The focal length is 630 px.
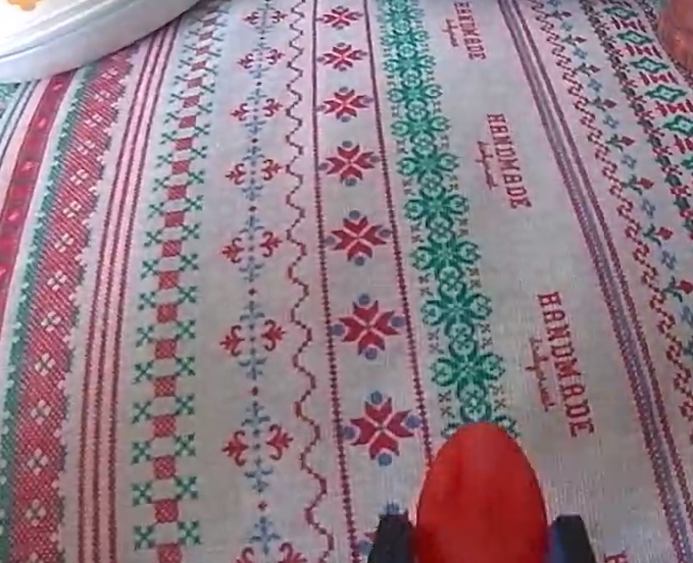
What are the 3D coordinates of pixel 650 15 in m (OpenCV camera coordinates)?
(0.122, -0.120, 0.231)

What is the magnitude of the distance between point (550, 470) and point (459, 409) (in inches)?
1.05

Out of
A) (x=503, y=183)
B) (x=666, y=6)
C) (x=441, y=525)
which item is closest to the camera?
(x=441, y=525)

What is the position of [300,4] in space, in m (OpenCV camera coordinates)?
(-0.024, -0.118, 0.251)

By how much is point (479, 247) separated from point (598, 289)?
0.115 ft

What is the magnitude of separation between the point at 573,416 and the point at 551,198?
6.9 cm

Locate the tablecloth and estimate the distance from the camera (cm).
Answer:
(506, 160), 19.0 cm

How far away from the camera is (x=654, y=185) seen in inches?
6.99

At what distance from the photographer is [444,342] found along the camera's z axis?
0.157 meters

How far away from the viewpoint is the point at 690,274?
6.28 inches

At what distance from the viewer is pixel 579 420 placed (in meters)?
0.141

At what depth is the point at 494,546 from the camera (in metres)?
0.107

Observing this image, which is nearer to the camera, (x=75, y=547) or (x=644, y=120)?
(x=75, y=547)

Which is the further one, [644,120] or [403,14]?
[403,14]

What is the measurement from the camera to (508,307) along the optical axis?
0.528 ft

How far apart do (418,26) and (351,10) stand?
0.101 ft

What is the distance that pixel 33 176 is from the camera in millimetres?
216

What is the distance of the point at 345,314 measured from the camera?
0.166m
